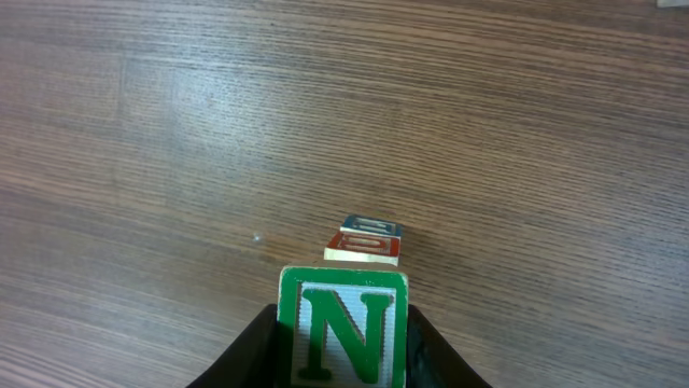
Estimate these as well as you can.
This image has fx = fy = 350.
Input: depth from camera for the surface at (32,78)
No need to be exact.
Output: Estimated at 23 cm.
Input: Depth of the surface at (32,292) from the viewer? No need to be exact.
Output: The camera is 25 cm from the surface at (32,292).
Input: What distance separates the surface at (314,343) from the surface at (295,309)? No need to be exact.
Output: 1 cm or so.
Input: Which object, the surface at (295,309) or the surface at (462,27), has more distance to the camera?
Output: That would be the surface at (462,27).
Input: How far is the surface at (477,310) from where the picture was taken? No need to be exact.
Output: Estimated at 20 cm.
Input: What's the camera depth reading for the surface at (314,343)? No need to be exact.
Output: That's 8 cm.
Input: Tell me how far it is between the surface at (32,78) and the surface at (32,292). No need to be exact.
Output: About 15 cm apart.
